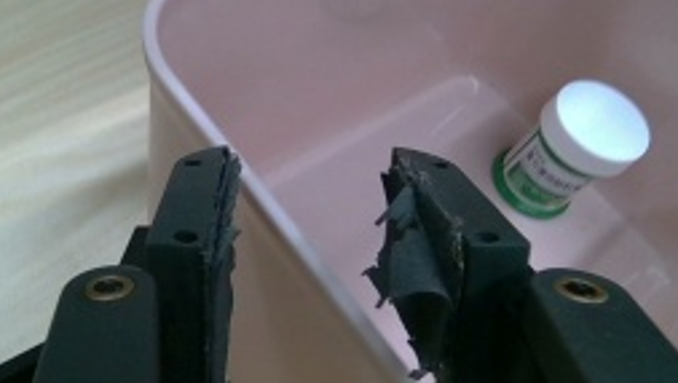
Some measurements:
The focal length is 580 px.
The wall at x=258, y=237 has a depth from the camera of 9.4 centimetres.
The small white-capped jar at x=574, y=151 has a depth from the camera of 24.2 centimetres.
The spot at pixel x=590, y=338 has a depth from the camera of 6.7 centimetres.
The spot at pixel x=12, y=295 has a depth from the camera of 19.7 centimetres.
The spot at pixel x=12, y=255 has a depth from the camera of 20.4 centimetres.
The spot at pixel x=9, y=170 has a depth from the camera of 22.0 centimetres.
